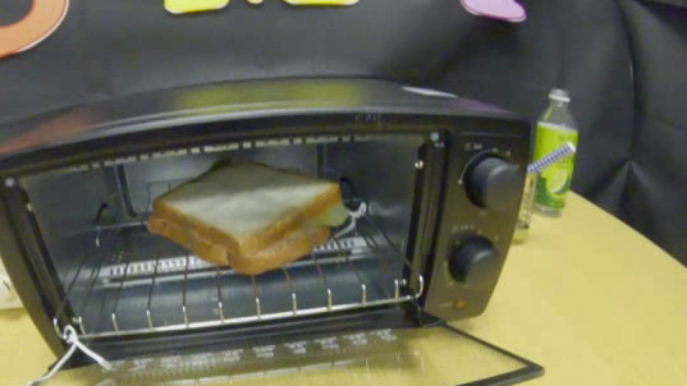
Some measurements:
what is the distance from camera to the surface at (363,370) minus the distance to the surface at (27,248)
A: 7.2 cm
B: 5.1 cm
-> A
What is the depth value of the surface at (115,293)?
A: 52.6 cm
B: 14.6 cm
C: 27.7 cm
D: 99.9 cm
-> C
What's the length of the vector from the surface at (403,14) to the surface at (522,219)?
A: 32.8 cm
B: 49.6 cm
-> B
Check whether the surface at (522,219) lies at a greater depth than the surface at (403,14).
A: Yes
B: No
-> B
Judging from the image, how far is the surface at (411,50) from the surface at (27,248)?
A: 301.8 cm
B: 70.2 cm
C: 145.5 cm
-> B
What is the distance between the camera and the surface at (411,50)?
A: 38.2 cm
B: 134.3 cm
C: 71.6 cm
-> C
